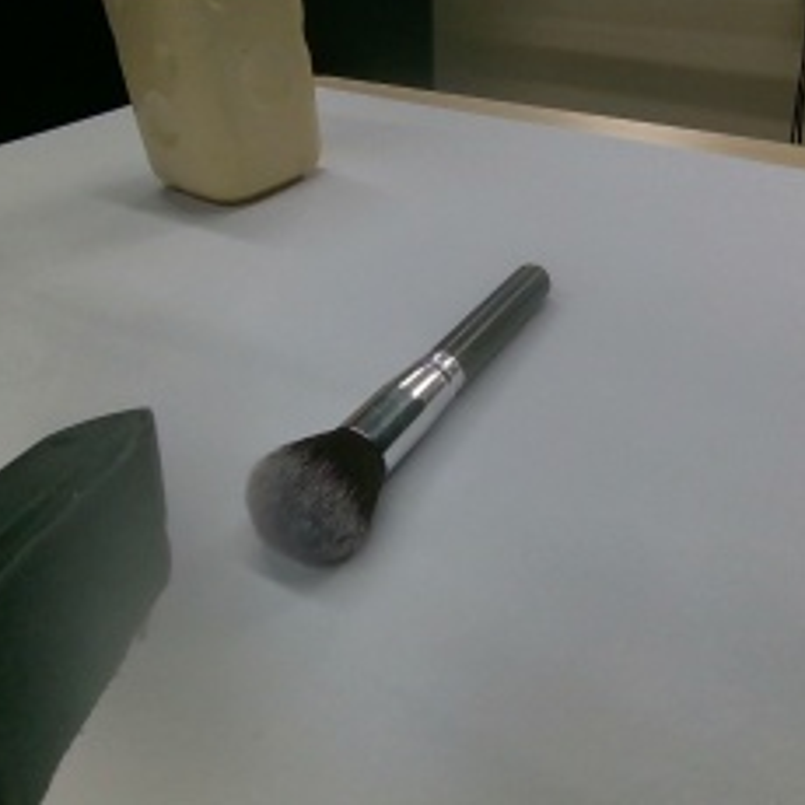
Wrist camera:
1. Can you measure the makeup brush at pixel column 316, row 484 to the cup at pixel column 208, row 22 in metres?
0.27 m
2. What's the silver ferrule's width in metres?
0.02 m
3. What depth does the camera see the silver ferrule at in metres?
0.24 m
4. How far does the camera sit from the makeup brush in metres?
0.20 m
